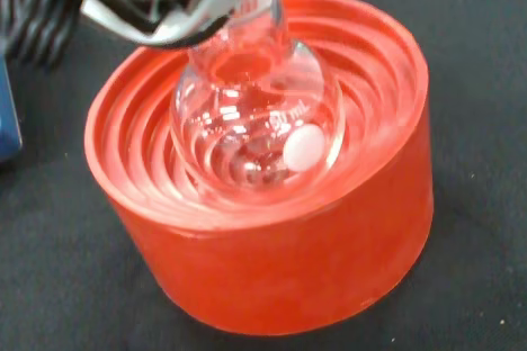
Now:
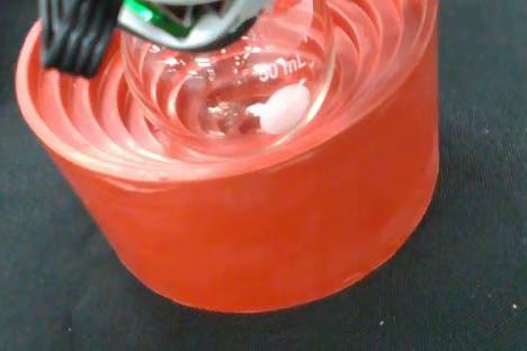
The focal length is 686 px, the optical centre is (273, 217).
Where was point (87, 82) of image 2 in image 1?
[139, 142]
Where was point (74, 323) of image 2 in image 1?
[130, 349]
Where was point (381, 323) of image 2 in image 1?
[392, 340]
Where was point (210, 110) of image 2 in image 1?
[241, 164]
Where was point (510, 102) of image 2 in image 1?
[491, 151]
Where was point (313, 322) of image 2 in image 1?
[335, 341]
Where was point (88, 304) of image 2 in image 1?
[141, 332]
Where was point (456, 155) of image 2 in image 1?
[447, 197]
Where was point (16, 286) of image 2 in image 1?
[76, 319]
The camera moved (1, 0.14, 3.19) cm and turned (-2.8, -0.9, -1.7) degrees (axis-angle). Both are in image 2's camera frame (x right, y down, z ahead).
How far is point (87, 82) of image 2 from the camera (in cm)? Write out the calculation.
Match in image 1: (139, 142)
Lens distortion: small
Corrected for the turn = (139, 142) rotated by (2.8, 0.9, 1.7) degrees = (152, 104)
Parallax in x = 152 - 87 = 65 px
Pixels from centre = 152 - 273 = -121 px
Depth = (focal length * move right - pixels from centre * move ahead) / parallax = (686 * 1 - (-121) * 3.19) / 65 = (686 - (-385.99)) / 65 = 1071.99 / 65 = 16.5 cm
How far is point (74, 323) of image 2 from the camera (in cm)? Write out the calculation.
Match in image 1: (130, 349)
Lens distortion: small
Corrected for the turn = (130, 349) rotated by (2.8, 0.9, 1.7) degrees = (139, 310)
Parallax in x = 139 - 74 = 65 px
Pixels from centre = 139 - 273 = -134 px
Depth = (focal length * move right - pixels from centre * move ahead) / parallax = (686 * 1 - (-134) * 3.19) / 65 = (686 - (-427.46)) / 65 = 1113.46 / 65 = 17.1 cm
